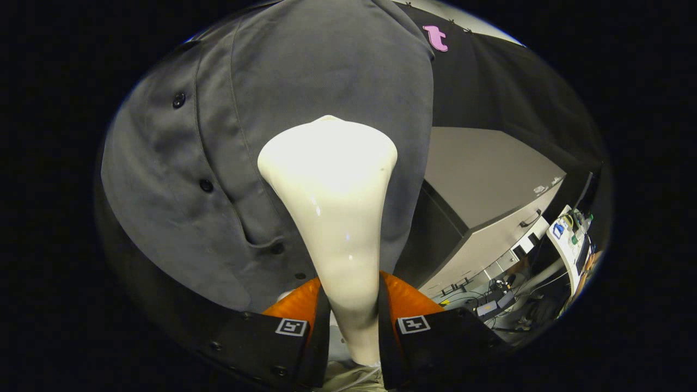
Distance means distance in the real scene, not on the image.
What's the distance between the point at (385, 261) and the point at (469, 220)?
17.6 centimeters or so.
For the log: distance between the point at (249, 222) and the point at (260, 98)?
Straight line: 13.6 centimeters.
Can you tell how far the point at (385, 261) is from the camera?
29.8 centimeters or so.
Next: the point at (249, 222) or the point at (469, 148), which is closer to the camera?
The point at (249, 222), I think.
